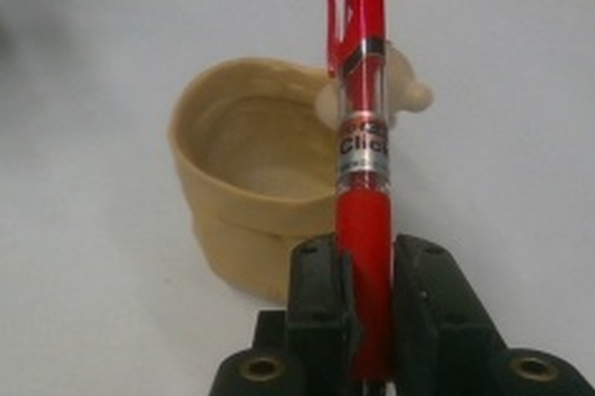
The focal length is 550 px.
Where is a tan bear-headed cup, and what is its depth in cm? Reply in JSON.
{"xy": [248, 134], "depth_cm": 23.5}
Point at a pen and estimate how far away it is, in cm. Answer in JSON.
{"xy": [361, 205], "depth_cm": 9.5}
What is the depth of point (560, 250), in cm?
25.9
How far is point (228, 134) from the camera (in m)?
0.229
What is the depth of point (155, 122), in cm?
29.8
